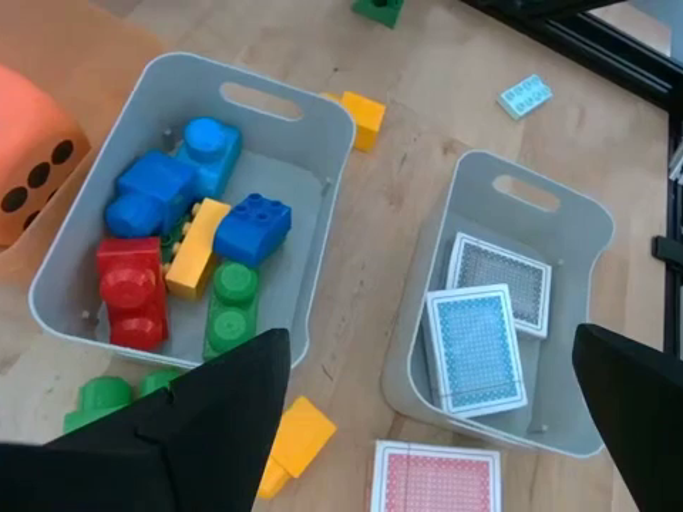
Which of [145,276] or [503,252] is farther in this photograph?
[503,252]

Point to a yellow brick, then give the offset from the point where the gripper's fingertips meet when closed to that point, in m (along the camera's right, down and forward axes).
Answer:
(302, 435), offset (-0.044, 0.088, 0.171)

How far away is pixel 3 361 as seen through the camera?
292 millimetres

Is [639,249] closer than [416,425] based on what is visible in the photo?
No

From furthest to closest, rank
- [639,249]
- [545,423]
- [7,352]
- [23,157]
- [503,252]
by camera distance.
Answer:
[639,249]
[503,252]
[545,423]
[7,352]
[23,157]

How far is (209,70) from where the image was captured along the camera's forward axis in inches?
12.56

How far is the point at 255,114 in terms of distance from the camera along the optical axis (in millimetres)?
345

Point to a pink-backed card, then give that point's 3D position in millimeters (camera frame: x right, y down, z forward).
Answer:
(436, 477), at (63, 146, 296)

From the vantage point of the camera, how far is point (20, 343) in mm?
298

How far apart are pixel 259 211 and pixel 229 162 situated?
0.177 ft

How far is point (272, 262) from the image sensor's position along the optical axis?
0.351 m

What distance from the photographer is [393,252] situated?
14.93 inches

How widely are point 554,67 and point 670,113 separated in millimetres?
171

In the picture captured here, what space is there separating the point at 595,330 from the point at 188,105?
12.65 inches

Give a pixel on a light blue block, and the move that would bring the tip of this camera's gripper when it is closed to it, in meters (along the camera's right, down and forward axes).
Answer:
[524,97], offset (0.176, -0.191, 0.371)

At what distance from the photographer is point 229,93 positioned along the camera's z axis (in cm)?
36.5

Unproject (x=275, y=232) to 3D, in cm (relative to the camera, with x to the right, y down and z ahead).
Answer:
(-4.4, -1.6, 31.9)

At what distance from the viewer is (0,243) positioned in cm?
29.0

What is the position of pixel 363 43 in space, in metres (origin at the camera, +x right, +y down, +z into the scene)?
(0.023, -0.215, 0.468)

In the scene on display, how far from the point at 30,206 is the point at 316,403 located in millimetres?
212
